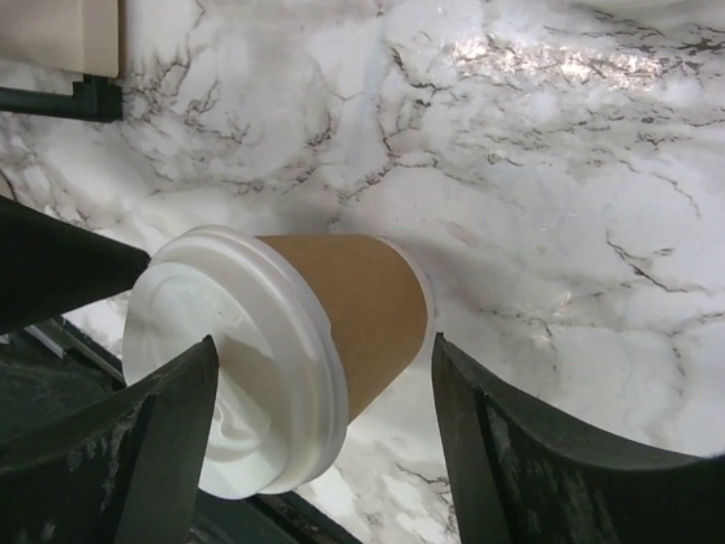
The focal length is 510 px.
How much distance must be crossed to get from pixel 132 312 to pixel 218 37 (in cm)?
16.5

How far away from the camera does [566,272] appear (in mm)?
189

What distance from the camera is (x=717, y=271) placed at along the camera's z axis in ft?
0.537

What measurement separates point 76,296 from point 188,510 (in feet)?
0.430

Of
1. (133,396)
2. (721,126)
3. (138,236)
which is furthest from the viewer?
(138,236)

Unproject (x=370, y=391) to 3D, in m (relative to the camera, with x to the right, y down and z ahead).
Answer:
(0.003, 0.040, 0.173)

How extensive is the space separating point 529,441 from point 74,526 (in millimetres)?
67

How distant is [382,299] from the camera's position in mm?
180

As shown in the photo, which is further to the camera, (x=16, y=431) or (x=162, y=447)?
(x=16, y=431)

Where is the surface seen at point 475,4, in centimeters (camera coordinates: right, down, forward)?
(4.1, -9.7, 18.9)

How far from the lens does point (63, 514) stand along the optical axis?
6.6 cm

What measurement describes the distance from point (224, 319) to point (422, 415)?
0.418 ft

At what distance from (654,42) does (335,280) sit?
0.123m

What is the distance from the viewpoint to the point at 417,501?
250 millimetres

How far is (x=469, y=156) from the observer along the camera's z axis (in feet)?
0.661

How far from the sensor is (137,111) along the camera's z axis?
313 mm

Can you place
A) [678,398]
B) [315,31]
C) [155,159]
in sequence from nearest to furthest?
[678,398], [315,31], [155,159]

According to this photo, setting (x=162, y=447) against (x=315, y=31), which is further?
(x=315, y=31)

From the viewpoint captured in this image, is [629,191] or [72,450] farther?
[629,191]

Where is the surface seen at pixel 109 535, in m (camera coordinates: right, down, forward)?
(-0.041, 0.042, 0.079)

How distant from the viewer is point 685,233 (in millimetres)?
166

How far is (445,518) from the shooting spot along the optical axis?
24.2 centimetres

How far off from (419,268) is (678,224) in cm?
9.5
